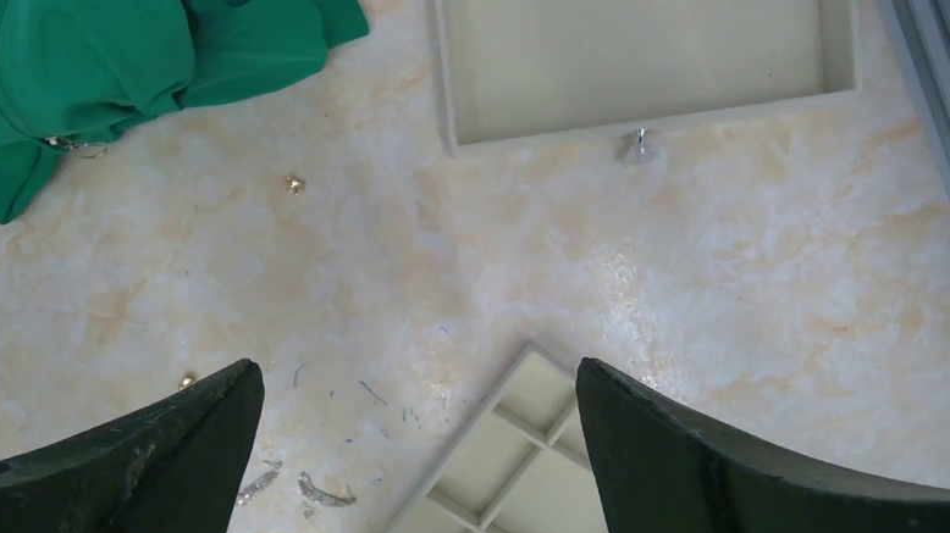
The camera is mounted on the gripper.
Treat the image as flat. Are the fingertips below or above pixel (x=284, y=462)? above
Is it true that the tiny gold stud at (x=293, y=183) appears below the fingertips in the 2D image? no
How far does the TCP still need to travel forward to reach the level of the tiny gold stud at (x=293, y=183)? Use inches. 8.3 inches
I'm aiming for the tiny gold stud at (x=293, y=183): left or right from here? left
